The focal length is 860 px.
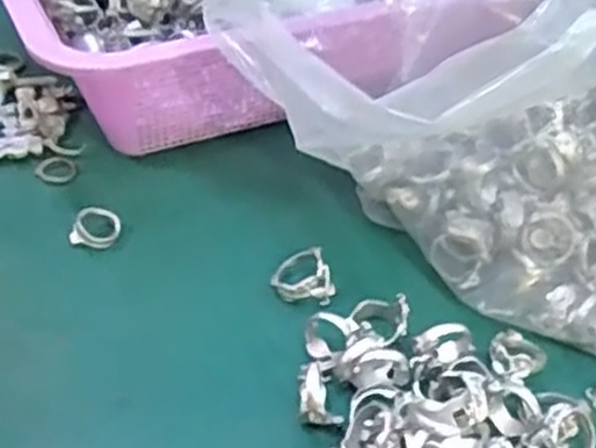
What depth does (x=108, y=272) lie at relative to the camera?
1.372 feet

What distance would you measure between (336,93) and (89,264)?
162 millimetres

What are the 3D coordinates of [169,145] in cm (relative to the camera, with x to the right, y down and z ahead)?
(-6.8, -4.2, 47.6)

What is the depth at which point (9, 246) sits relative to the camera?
1.390 feet

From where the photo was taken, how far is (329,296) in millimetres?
402

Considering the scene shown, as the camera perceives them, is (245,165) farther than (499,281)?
Yes

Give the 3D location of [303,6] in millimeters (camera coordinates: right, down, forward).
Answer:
(3, -104, 423)

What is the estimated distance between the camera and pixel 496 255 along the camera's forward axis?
1.276ft

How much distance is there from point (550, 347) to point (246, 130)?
0.210 metres

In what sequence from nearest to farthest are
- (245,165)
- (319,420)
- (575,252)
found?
(319,420), (575,252), (245,165)

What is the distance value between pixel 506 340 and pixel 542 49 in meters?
0.142

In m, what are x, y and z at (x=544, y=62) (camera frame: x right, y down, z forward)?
(0.083, -0.055, 0.287)

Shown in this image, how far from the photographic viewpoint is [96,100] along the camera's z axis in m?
0.425

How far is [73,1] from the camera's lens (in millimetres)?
498

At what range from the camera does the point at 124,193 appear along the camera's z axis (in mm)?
454

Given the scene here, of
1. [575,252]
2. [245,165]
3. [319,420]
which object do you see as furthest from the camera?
[245,165]

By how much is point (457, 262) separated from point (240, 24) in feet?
0.487

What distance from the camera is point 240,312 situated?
1.309 feet

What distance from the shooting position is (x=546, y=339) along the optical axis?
0.379m

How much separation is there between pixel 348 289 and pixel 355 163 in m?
0.060

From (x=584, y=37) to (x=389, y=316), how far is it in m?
0.157

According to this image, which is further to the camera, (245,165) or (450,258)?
(245,165)
